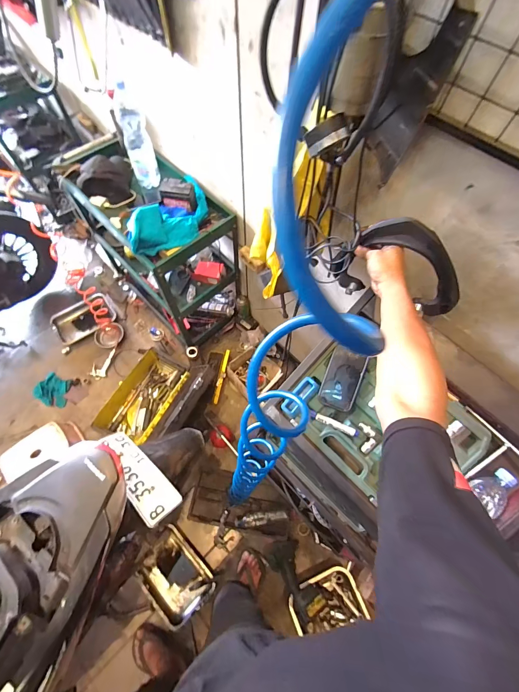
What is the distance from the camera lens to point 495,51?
0.376 m

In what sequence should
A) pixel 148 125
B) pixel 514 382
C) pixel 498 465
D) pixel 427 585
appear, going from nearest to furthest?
pixel 427 585 → pixel 498 465 → pixel 514 382 → pixel 148 125

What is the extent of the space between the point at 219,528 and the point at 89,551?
2.838 feet

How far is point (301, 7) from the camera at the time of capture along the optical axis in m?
0.481

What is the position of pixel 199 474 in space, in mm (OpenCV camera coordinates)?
(-284, 610, 1406)

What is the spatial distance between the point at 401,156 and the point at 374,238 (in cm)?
13.2

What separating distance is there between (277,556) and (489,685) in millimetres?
1338

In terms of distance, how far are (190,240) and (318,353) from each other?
0.637 m

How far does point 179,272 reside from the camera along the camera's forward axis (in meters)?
1.414

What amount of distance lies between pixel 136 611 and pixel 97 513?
1.038 m

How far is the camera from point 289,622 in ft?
3.859

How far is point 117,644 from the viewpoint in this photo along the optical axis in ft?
3.979

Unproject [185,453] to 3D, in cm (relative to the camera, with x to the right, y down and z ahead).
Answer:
(-24.9, 36.1, 99.0)

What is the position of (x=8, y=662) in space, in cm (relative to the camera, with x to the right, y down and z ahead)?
(-47.4, 59.9, 56.0)

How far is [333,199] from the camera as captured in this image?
0.650m

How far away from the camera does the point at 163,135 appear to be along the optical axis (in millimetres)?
1139

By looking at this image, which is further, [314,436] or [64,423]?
[64,423]

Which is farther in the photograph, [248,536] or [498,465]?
[248,536]

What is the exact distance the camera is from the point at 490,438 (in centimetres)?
61.3

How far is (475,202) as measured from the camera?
513mm

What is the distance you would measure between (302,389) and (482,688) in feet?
1.891

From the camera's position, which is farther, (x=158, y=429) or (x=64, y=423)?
(x=64, y=423)

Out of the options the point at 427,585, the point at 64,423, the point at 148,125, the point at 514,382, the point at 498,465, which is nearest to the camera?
the point at 427,585
